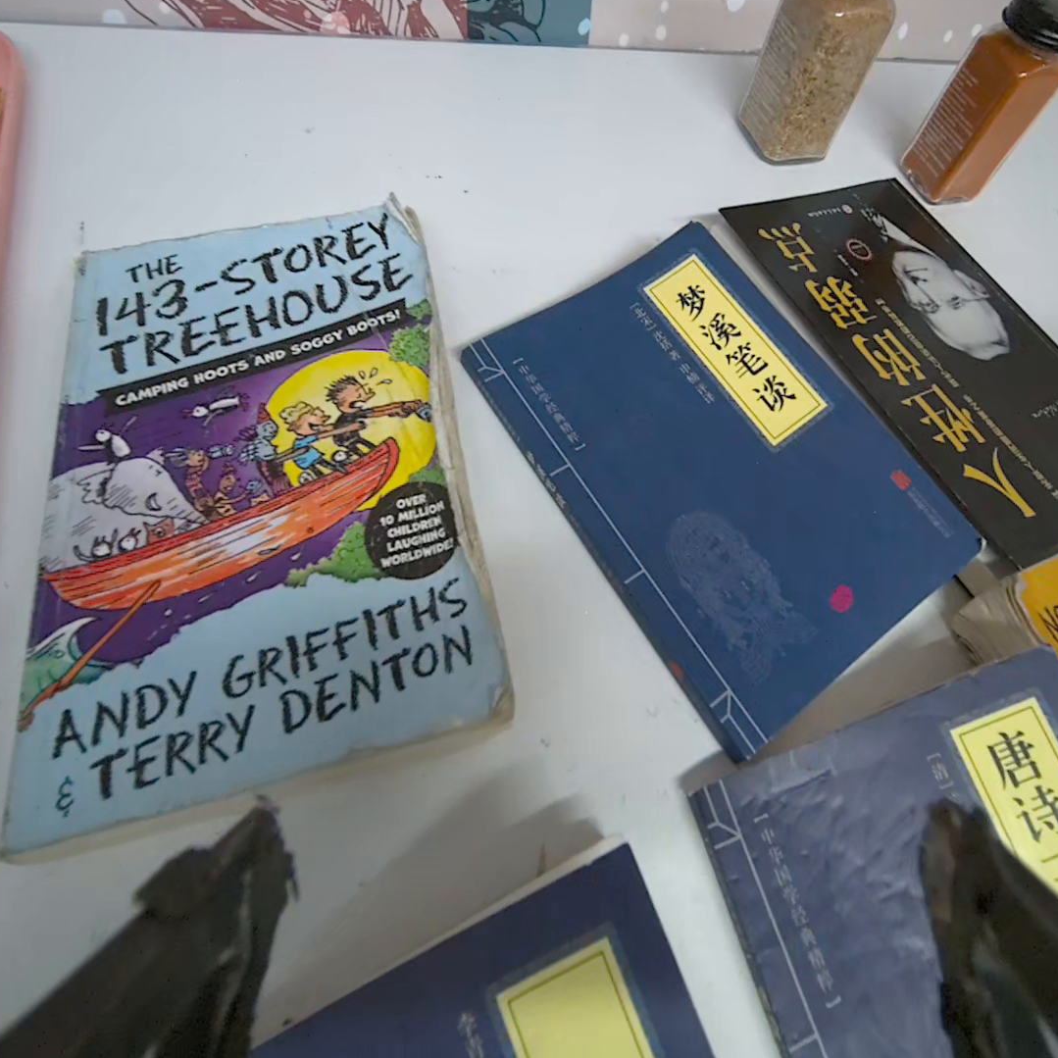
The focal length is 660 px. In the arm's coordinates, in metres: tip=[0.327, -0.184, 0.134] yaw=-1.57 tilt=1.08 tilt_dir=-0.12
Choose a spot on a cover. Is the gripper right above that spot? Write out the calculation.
Cover: at (1006, 420)
Spot straight below the gripper: (523, 882)
Gap right in the picture ≈ 0.230 m
Gap up in the picture ≈ 0.186 m
Picture right, in the arm's axes = (cos(yaw), sin(yaw)) = (cos(-1.57), sin(-1.57)) = (0.001, -1.000)
Picture up, in the arm's axes = (-sin(yaw), cos(yaw)) = (1.000, 0.001)
Move = gap right × picture right + gap up × picture up = 0.230 × (0.001, -1.000) + 0.186 × (1.000, 0.001) = (0.186, -0.230) m
Goal = tip + move = (0.327, -0.184) + (0.186, -0.230) = (0.513, -0.414) m
Length of the move = √(0.186² + (-0.230)²) = 0.296 m
Lined up (within 0.02 m)? 0.296 ≥ 0.02, so no
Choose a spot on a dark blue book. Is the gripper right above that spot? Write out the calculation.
Dark blue book: at (758, 514)
Spot straight below the gripper: (523, 882)
Gap right in the picture ≈ 0.092 m
Gap up in the picture ≈ 0.124 m
Picture right, in the arm's axes = (cos(yaw), sin(yaw)) = (cos(-1.57), sin(-1.57)) = (0.001, -1.000)
Picture up, in the arm's axes = (-sin(yaw), cos(yaw)) = (1.000, 0.001)
Move = gap right × picture right + gap up × picture up = 0.092 × (0.001, -1.000) + 0.124 × (1.000, 0.001) = (0.124, -0.092) m
Goal = tip + move = (0.327, -0.184) + (0.124, -0.092) = (0.451, -0.276) m
Length of the move = √(0.124² + (-0.092)²) = 0.154 m
Lined up (within 0.02 m)? 0.154 ≥ 0.02, so no
